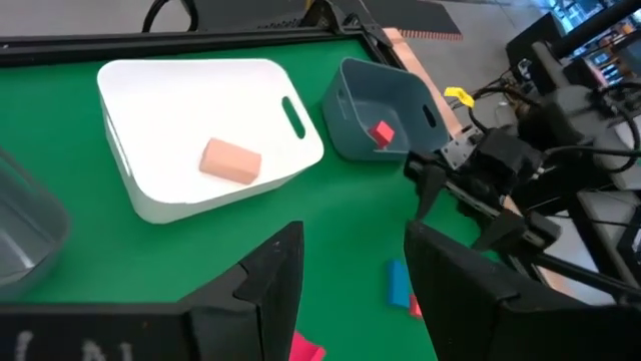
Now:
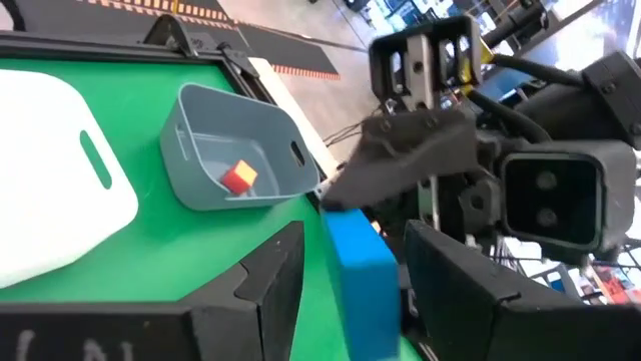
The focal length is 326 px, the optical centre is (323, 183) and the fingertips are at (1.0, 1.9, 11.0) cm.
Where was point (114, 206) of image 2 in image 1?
[304, 150]
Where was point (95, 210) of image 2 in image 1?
[290, 153]
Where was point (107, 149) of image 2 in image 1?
[303, 110]
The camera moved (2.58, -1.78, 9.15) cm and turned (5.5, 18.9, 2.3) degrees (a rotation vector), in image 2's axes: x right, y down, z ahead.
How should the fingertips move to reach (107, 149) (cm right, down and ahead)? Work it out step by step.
Same point in image 1: (303, 110)
Lens distortion: small
Corrected for the turn = (303, 110) rotated by (-5.5, -18.9, -2.3) degrees = (187, 141)
Parallax in x = 187 - 107 = 80 px
Pixels from centre = 187 - 323 = -136 px
Depth = (focal length · move right - pixels from centre · move ahead) / parallax = (326 · 2.58 - (-136) · 9.15) / 80 = (841.08 - (-1244.4)) / 80 = 2085.48 / 80 = 26.1 cm
Right of the camera ≈ -17.5 cm
Down from the camera ≈ -2.7 cm
Offset = (right, down, depth) - fingertips = (-17.5, -2.7, 26.1) - (1.0, 1.9, 11.0) = (-18.5, -4.6, 15.1) cm
Between the fingers? no
